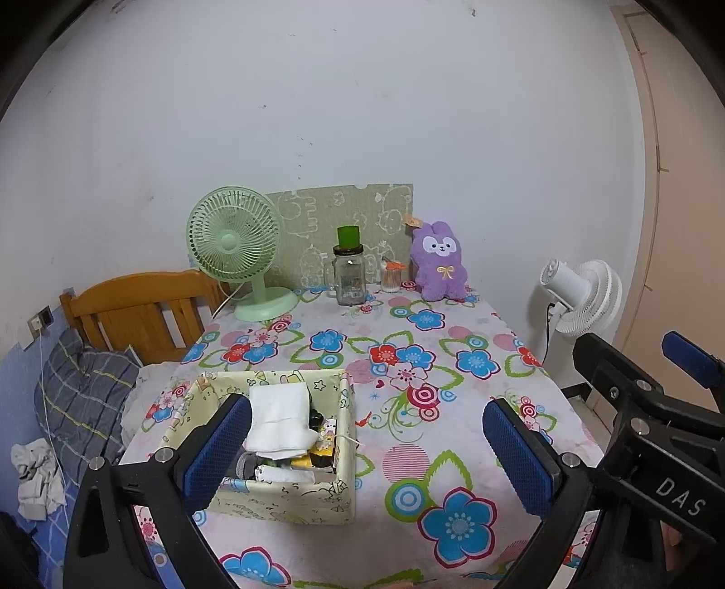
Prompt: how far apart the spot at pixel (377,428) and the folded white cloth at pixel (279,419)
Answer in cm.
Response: 14.3

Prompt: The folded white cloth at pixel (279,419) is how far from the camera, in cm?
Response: 26.9

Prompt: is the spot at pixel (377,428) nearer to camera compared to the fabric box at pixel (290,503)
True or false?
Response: false

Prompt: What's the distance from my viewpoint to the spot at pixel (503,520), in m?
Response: 0.213

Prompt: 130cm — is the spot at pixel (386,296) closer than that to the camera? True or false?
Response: true

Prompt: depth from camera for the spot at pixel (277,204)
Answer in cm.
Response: 69.1

